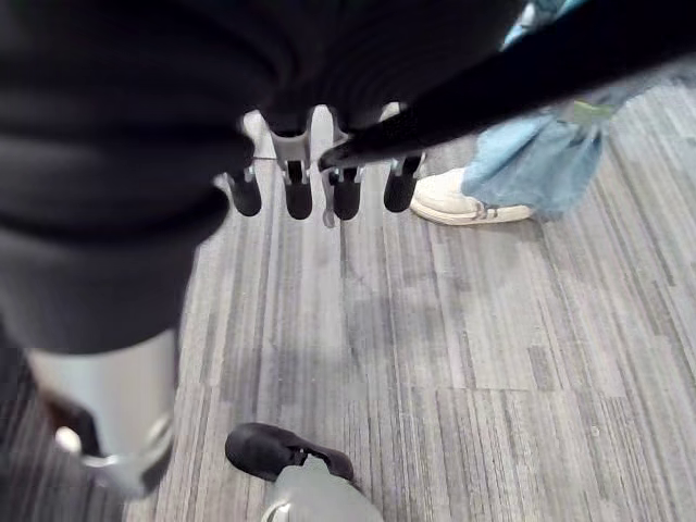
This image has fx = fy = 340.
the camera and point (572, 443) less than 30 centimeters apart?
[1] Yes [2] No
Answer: 2
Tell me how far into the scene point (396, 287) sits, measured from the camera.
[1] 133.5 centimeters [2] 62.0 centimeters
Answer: 2
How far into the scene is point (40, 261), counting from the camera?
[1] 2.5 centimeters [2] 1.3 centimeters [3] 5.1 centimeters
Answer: 3
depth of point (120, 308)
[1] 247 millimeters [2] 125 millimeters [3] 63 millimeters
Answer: 3
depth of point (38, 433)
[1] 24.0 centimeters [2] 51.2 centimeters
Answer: 2
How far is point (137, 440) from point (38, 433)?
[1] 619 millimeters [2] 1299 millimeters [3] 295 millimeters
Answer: 1
